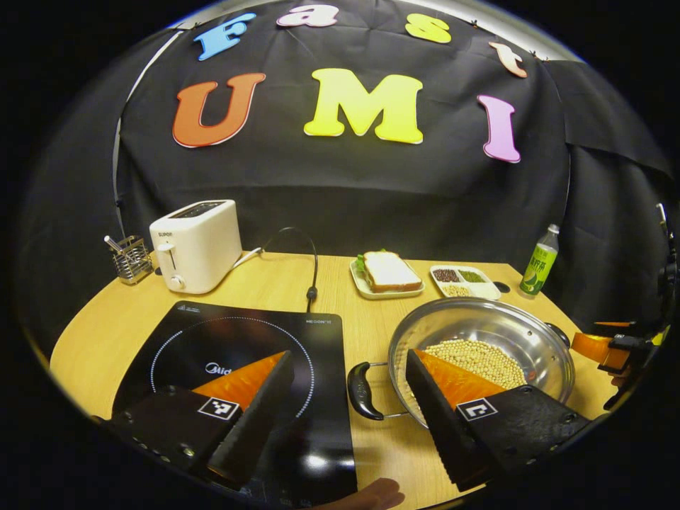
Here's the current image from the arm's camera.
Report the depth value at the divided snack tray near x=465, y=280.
Its depth is about 450 millimetres.
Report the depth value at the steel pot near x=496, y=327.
Its depth is about 270 millimetres.
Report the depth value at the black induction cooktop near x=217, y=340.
Its depth is about 236 millimetres.
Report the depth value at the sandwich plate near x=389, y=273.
Its depth is about 440 millimetres.
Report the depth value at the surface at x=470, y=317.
Its depth is about 287 millimetres.
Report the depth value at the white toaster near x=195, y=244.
Its depth is about 341 millimetres.
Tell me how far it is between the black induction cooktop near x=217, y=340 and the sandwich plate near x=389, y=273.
My estimate is 335 millimetres.
